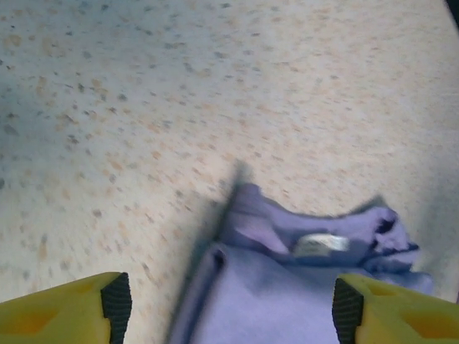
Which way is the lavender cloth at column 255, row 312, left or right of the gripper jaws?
right
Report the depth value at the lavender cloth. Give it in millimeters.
approx. 158 mm
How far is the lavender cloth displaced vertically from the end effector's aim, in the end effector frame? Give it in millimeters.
down 61 mm
